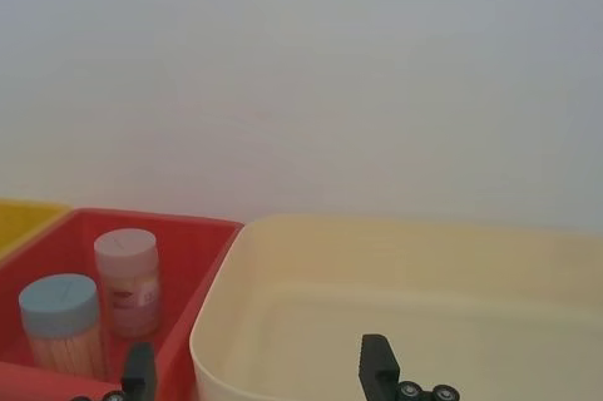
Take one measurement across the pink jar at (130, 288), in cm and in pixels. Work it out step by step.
Real size: about 8.8 cm
Endpoints: (123, 230), (136, 336)
Size in the image = sqrt((136 - 123)^2 + (336 - 230)^2) = 107 px
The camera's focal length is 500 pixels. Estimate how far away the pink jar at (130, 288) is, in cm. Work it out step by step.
Distance from the camera = focal length * real size / size in the image = 500 * 8.8 / 107 = 41.1 cm
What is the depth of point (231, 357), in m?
0.389
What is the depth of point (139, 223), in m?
0.482
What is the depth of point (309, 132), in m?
0.498
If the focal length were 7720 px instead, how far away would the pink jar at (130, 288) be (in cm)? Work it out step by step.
Distance from the camera = focal length * real size / size in the image = 7720 * 8.8 / 107 = 634.9 cm
